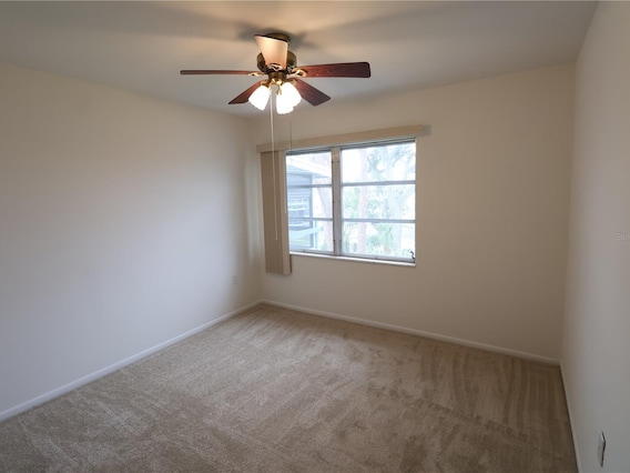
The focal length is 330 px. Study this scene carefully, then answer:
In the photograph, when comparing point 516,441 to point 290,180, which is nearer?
point 516,441

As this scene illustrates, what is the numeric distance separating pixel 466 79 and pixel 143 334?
145 inches

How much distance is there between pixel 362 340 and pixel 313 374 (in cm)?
79

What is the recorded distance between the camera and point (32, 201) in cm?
229

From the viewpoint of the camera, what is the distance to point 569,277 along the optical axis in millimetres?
2549

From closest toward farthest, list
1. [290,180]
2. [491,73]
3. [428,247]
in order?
[491,73]
[428,247]
[290,180]

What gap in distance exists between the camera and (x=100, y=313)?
2.74m

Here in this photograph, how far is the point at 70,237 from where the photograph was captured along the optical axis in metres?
2.50

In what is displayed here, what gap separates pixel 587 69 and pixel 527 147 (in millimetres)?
722

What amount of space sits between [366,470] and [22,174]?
290 centimetres

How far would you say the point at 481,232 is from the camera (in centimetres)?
301

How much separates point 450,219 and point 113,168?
9.92 ft

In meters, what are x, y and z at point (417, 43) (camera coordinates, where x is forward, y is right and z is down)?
(2.13, 0.64, -1.21)

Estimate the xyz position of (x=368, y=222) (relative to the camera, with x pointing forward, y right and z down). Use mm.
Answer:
(3667, 580, -151)

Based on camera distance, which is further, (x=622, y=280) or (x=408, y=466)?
(x=408, y=466)

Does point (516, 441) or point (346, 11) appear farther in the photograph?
point (516, 441)

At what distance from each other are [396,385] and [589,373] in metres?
1.20

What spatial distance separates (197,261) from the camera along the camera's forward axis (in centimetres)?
357

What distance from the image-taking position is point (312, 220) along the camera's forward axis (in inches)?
161

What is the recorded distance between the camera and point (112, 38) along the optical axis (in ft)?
6.18

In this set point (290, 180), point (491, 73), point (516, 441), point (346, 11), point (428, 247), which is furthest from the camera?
point (290, 180)

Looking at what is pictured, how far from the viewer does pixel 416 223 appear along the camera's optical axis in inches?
130

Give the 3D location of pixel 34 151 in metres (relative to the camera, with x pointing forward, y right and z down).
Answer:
(2.29, -2.01, -0.61)
